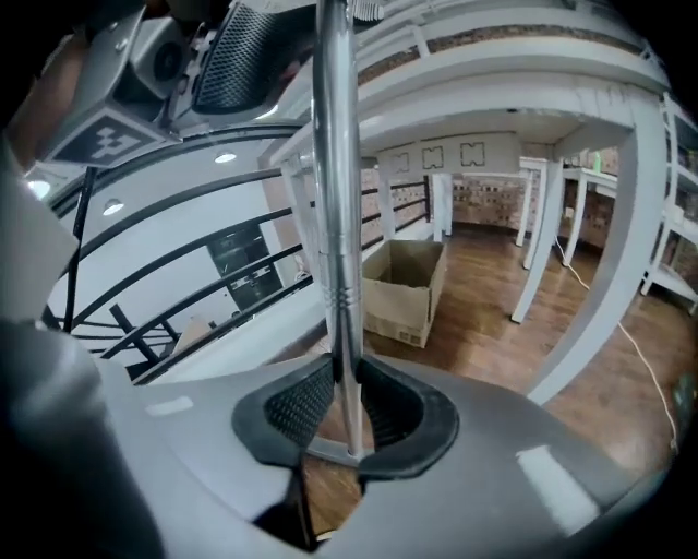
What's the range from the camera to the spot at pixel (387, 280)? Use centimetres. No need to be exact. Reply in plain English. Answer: From where the picture was taken, the spot at pixel (387, 280) is about 90 centimetres away.
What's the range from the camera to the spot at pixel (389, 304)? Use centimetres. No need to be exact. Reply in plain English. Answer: From where the picture was taken, the spot at pixel (389, 304) is about 53 centimetres away.
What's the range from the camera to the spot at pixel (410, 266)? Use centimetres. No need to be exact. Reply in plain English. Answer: From where the picture was taken, the spot at pixel (410, 266) is about 83 centimetres away.
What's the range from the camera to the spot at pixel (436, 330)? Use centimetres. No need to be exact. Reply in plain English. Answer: From where the picture was taken, the spot at pixel (436, 330) is about 62 centimetres away.
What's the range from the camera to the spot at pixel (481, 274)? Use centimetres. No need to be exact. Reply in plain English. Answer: From where the picture was taken, the spot at pixel (481, 274) is about 88 centimetres away.
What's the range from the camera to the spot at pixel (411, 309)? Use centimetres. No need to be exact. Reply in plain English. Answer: From where the picture was taken, the spot at pixel (411, 309) is about 49 centimetres away.
